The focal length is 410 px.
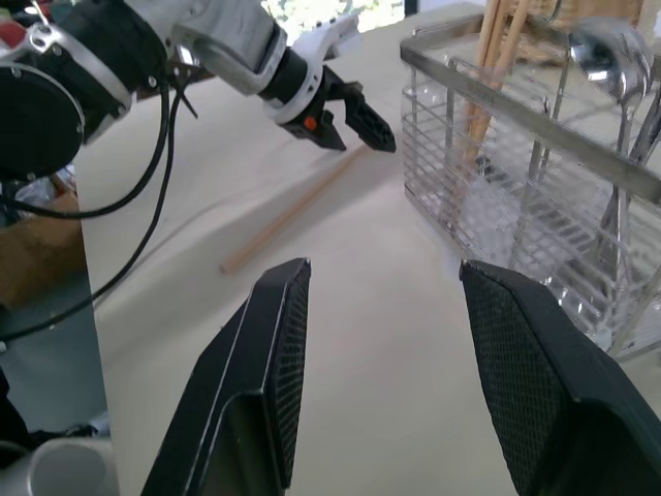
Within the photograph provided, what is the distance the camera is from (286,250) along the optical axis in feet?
1.12

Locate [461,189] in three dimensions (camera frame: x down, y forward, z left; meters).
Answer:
(-0.043, 0.302, -0.100)

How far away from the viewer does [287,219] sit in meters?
0.37

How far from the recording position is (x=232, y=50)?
0.979 feet

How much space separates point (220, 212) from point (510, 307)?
0.35m

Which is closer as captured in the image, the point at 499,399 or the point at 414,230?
the point at 499,399

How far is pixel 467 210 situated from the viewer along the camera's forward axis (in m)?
0.30

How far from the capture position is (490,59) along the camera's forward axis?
287 millimetres

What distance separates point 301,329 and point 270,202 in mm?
326

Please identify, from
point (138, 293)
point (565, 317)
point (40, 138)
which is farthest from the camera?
point (138, 293)

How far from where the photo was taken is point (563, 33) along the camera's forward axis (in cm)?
21.8

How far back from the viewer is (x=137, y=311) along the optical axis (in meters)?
0.32

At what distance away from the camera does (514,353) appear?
0.229ft

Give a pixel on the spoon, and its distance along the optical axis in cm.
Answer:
(604,45), 19.5 cm

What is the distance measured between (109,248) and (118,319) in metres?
0.09

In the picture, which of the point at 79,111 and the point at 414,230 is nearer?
the point at 79,111

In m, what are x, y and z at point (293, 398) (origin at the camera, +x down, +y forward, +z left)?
(0.026, 0.071, 0.006)

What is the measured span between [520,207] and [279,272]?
0.18m
